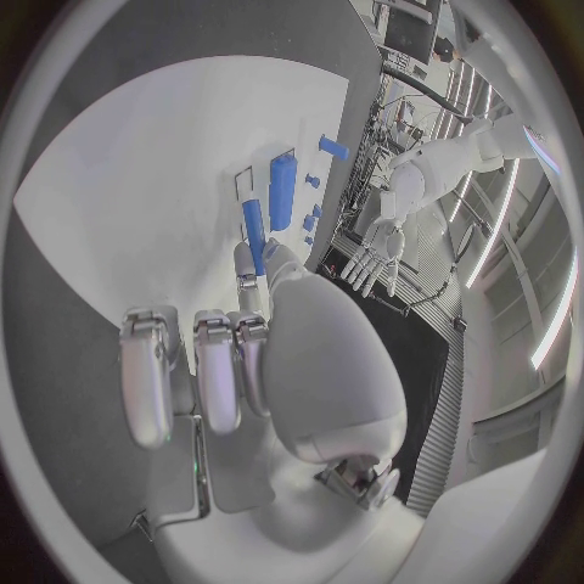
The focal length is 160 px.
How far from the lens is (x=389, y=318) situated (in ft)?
3.834

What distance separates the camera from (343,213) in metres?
0.805

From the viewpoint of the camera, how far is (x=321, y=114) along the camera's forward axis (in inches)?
6.71

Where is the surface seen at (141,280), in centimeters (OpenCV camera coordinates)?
(-9.3, -0.6, 8.2)

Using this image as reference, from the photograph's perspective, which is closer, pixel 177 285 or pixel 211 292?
pixel 177 285

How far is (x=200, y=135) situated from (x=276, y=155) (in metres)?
0.087

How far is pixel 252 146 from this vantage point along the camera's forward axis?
0.112m

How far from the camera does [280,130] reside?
5.03 inches

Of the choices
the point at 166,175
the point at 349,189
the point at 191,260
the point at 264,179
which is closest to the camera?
the point at 166,175

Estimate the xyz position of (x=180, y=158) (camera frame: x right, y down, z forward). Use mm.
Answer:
(-61, -62, 72)

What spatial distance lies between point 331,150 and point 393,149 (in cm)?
109.2

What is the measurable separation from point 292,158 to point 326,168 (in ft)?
0.646

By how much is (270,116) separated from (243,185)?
0.057 meters

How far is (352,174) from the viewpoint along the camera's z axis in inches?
23.86

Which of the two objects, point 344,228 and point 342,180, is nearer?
point 342,180

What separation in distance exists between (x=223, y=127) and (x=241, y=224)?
0.068m

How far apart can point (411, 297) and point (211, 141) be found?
1.563 meters

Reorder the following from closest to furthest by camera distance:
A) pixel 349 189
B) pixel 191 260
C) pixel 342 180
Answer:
pixel 191 260, pixel 342 180, pixel 349 189

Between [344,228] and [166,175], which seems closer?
[166,175]

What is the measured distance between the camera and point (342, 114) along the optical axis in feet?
0.762

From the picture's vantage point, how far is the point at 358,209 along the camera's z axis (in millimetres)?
860

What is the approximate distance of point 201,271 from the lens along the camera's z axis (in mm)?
131

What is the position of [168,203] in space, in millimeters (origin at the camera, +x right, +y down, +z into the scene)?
(-71, -43, 79)
